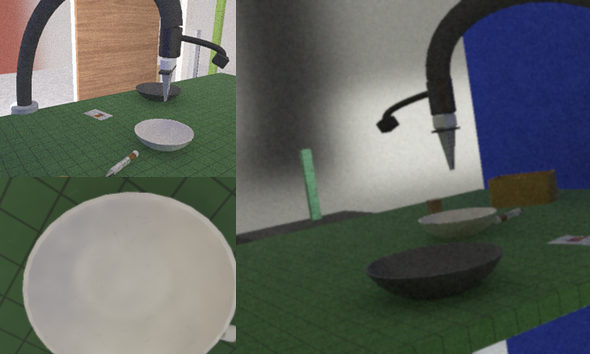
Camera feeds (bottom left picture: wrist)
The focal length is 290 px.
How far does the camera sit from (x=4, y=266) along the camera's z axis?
23.4 centimetres

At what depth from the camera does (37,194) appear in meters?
0.212

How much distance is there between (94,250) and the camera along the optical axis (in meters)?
0.223

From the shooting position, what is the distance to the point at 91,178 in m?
0.207

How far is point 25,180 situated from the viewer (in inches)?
8.19

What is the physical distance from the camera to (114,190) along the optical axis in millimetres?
210

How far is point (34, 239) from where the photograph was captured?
0.737 feet

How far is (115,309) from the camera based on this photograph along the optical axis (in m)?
0.244

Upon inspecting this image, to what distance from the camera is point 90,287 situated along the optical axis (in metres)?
0.236
